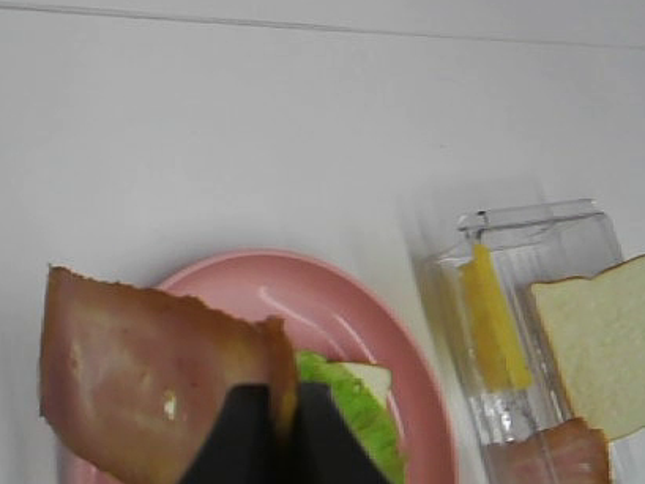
How far does the camera sit from the spot at (387, 128)? [inches] Roughly is fine. Number only.
Answer:
20
How far does the spot at (279, 232) sit from the spot at (387, 128)? [inches] Roughly is fine. Number only.
Answer:
5
For this image, determine the depth of the spot at (355, 164). [inches] Roughly is fine. Number only.
Answer:
19
From where the camera sits, does the spot at (279, 232) lie nearer than the spot at (13, 305)?
Answer:
Nope
Estimate, in the real 3D scene, the distance from the spot at (533, 428) to the spot at (410, 442). [inches] Roughly is fine. Number only.
Answer:
3
